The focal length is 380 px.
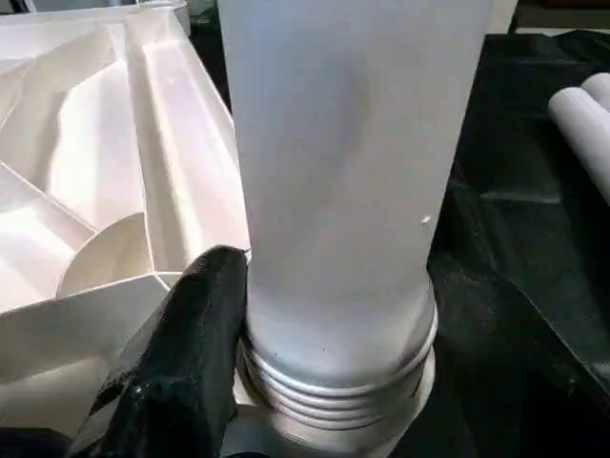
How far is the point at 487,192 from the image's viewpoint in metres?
0.273

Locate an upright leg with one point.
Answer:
(334, 192)

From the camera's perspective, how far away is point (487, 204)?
0.856 feet

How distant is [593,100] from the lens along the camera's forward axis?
340 millimetres
